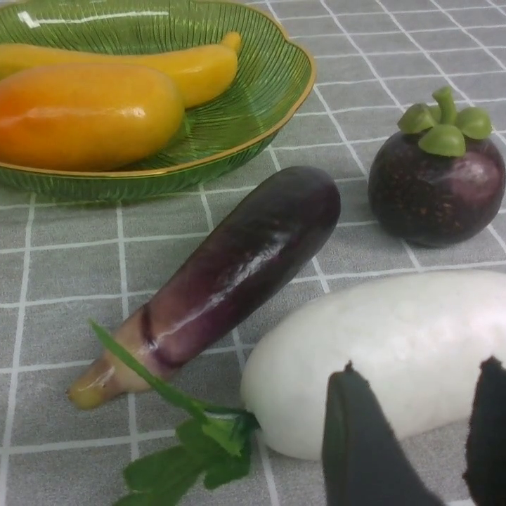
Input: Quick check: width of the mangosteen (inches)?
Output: It's about 2.4 inches across.
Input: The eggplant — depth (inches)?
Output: 10.7 inches or so.
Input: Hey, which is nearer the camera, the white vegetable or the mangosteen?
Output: The nearer one is the white vegetable.
